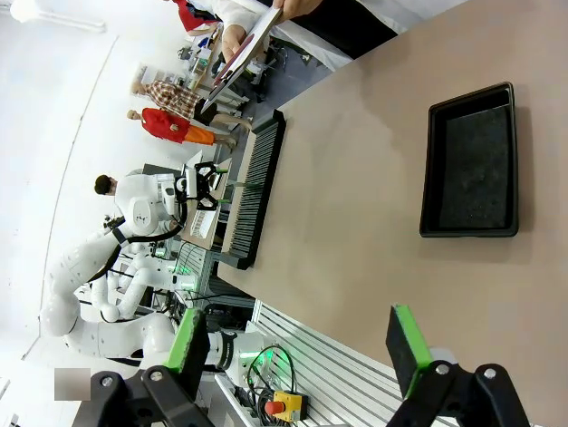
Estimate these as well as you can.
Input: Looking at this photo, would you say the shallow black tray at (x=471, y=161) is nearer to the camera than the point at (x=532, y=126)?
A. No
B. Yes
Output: A.
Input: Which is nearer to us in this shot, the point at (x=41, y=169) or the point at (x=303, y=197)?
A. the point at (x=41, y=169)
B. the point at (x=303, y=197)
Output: B.
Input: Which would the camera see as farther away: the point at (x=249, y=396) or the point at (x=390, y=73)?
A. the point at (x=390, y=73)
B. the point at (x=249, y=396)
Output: B.
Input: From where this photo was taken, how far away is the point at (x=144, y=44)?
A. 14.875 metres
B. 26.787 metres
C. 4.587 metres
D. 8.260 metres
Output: C.
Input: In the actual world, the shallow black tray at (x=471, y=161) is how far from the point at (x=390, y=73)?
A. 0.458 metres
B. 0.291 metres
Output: B.
